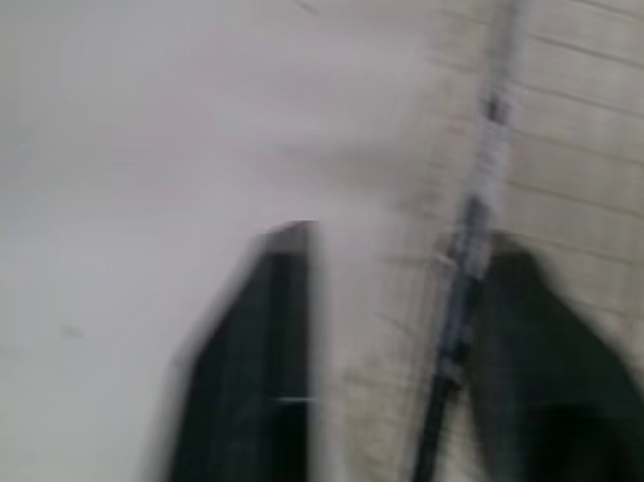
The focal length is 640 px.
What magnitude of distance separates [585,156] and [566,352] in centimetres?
10.1

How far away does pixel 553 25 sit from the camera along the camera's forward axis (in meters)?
0.162

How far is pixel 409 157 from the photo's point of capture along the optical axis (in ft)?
0.521

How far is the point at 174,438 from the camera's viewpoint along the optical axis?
67mm

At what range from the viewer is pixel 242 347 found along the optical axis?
0.074 metres

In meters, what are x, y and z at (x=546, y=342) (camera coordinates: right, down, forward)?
(0.026, 0.012, 0.076)

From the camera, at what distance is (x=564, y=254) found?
6.33 inches

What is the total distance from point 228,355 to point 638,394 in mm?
46

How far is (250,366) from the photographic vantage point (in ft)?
0.237

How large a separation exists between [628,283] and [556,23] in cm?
6.9

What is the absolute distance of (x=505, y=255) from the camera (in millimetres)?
88

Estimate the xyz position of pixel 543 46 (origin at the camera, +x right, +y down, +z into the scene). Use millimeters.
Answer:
(57, -50, 162)

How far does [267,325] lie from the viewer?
0.077 meters

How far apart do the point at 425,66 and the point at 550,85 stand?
3.2 centimetres

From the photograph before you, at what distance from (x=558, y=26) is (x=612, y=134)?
31 millimetres

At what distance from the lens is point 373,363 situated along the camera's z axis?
156 mm

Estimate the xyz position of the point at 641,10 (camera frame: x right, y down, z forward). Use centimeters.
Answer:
(8.3, -6.0, 16.4)

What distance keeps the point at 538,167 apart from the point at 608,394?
3.91 inches
